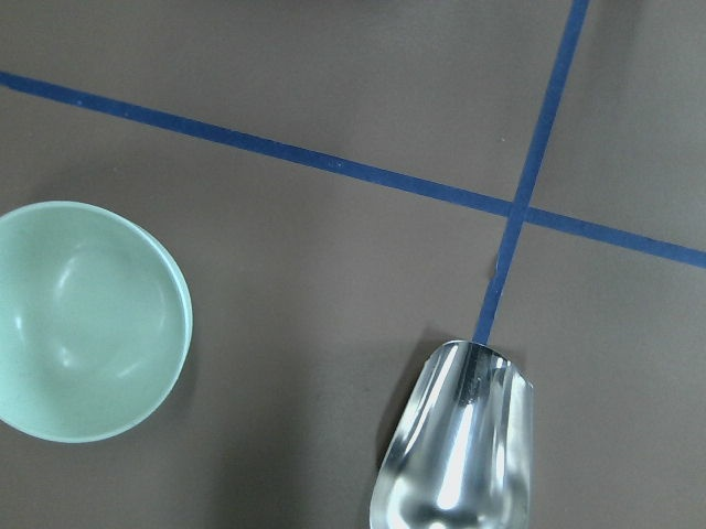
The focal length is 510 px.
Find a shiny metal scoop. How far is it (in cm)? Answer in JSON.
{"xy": [457, 463], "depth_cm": 31.3}
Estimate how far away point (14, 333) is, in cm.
32.3
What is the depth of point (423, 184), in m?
0.325
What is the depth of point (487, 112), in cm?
32.1
